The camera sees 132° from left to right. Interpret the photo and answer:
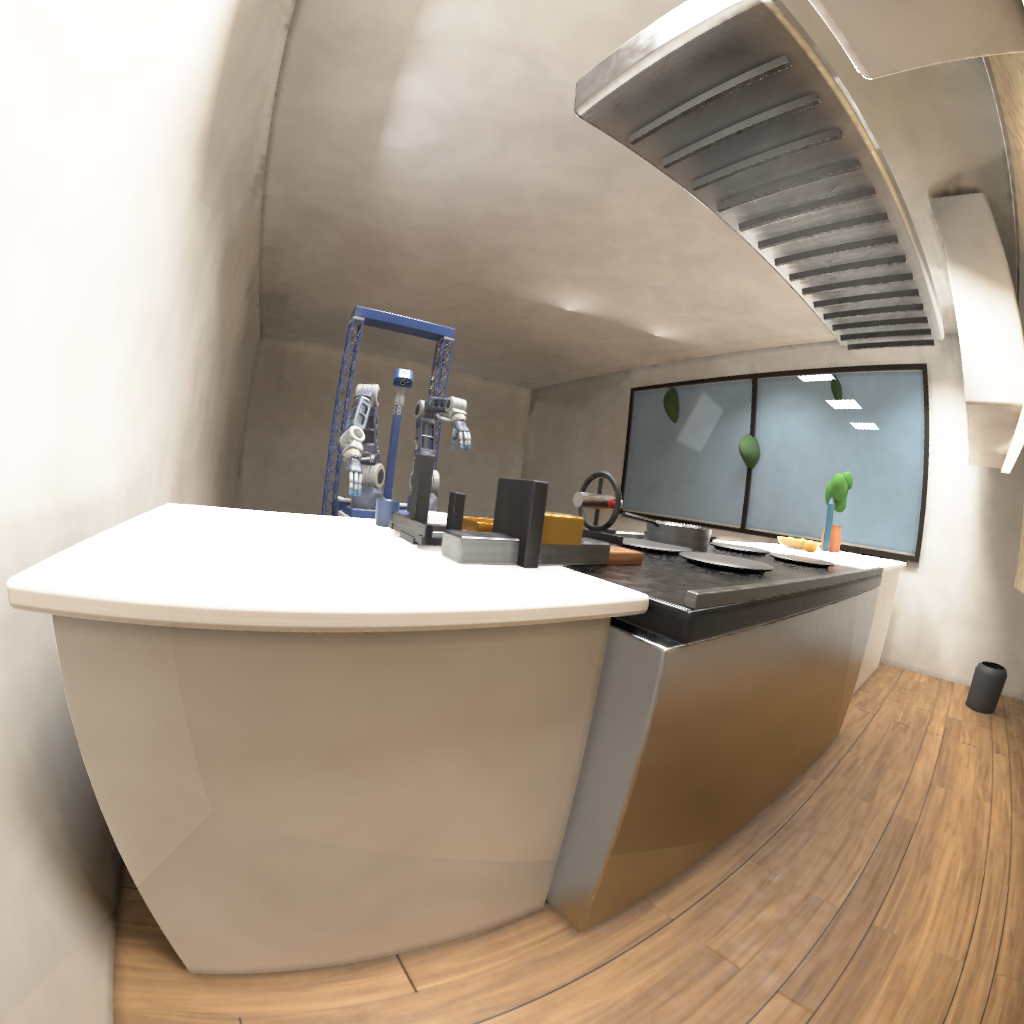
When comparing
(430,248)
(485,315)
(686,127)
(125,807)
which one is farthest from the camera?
(485,315)

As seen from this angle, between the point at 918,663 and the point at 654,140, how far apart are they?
4308 millimetres

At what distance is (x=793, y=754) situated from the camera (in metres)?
1.316

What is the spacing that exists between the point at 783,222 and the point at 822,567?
147.0 centimetres

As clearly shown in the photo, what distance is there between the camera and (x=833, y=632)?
4.293 feet

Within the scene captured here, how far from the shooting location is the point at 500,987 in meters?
0.590

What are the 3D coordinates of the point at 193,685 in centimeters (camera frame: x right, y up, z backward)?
(-42.6, -23.2, -45.6)

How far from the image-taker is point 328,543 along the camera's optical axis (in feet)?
3.041

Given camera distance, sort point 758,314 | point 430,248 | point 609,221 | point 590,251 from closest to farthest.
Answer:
point 609,221 < point 590,251 < point 430,248 < point 758,314

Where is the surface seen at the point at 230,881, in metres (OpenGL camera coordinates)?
(-0.490, -0.643, -0.468)

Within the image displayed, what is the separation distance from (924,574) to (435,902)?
13.952 ft

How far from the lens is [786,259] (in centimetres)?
121.7

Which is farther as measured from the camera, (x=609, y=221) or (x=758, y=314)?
(x=758, y=314)

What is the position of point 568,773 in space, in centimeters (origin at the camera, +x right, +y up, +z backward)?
(12.0, -55.5, -82.5)

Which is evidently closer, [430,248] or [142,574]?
[142,574]

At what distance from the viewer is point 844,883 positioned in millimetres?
777

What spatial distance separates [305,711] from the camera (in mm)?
542

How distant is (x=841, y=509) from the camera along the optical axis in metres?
2.938

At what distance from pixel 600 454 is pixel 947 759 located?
5.794 meters

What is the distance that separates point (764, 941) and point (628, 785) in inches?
30.35

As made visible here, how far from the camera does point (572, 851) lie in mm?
850

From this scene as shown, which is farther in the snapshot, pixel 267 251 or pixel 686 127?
pixel 267 251

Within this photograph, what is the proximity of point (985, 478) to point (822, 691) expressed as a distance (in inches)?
118.51
